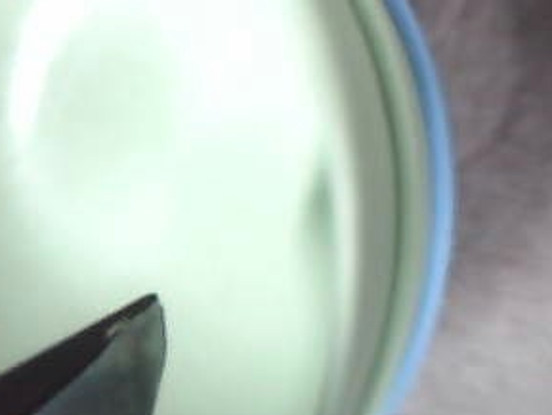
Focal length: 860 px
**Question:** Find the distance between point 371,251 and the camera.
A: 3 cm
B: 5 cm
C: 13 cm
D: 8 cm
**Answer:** C

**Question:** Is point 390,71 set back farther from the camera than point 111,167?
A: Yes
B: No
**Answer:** B

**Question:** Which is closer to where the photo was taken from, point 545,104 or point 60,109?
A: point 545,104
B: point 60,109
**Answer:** A

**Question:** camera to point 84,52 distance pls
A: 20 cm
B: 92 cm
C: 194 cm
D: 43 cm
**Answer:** A

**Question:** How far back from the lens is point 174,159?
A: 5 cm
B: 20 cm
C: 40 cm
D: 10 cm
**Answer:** B

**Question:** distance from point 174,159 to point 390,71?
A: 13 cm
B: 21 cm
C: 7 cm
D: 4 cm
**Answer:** C

